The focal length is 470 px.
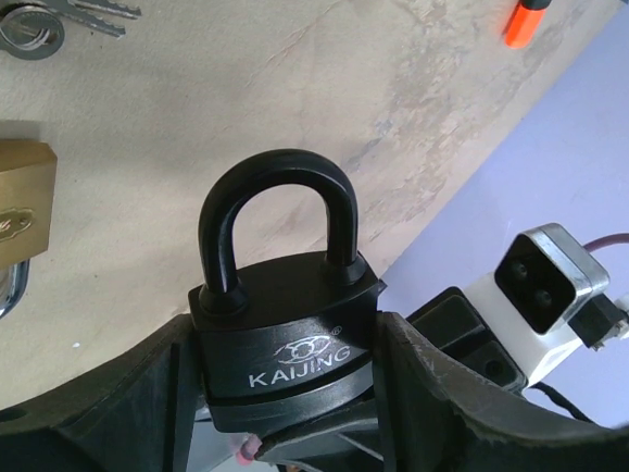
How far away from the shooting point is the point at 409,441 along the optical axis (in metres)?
0.099

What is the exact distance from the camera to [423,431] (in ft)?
0.283

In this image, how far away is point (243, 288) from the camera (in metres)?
0.126

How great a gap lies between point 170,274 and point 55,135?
14.5cm

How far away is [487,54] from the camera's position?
15.09 inches

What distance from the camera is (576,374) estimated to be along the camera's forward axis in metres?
0.642

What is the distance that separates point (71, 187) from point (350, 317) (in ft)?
0.448

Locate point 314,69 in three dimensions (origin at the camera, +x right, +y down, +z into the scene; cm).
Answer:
(0.0, -8.7, 24.6)

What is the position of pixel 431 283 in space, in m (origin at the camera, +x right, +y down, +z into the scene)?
(0.190, 0.077, 0.755)

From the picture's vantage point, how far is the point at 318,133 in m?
0.296

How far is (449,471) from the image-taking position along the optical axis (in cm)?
7.1

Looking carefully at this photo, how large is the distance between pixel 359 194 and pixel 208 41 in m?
0.250

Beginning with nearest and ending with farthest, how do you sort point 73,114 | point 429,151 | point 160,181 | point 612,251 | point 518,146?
point 73,114
point 160,181
point 429,151
point 612,251
point 518,146

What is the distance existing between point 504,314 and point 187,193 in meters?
0.180

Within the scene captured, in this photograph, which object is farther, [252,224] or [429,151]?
[429,151]

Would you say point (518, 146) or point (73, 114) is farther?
point (518, 146)

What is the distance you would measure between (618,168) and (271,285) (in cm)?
62.3

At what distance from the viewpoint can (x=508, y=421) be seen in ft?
0.207

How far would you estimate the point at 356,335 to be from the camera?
0.134 m

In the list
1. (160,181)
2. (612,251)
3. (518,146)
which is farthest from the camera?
(518,146)

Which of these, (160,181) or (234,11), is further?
(160,181)

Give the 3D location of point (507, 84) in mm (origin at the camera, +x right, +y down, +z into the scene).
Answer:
(197, -154, 474)

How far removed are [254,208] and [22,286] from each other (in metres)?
0.147
